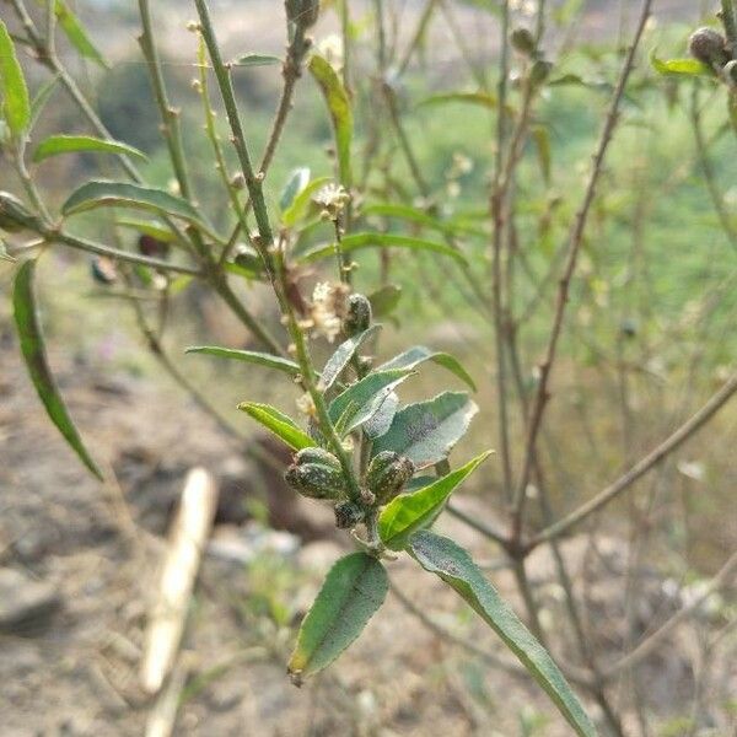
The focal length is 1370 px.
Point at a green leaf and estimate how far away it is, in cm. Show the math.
Pixel: (39, 361)
Opposite edges: (17, 273), (101, 479)
Apparent size = √((101 - 17)² + (479 - 273)²) = 222 px
True size ≈ 3.4 cm
Distance from the camera = focal length × true size / apparent size = 1370 × 3.4 / 222 = 21.0 cm
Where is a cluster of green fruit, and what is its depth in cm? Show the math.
Pixel: (334, 483)
Opposite edges: (285, 479), (404, 484)
Apparent size = √((404 - 285)² + (484 - 479)²) = 119 px
True size ≈ 1.4 cm
Distance from the camera = focal length × true size / apparent size = 1370 × 1.4 / 119 = 16.1 cm
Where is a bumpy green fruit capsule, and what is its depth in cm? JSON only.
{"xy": [316, 480], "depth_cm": 15.4}
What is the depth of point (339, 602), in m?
0.156
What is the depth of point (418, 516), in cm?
15.6
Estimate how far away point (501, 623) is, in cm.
15.1
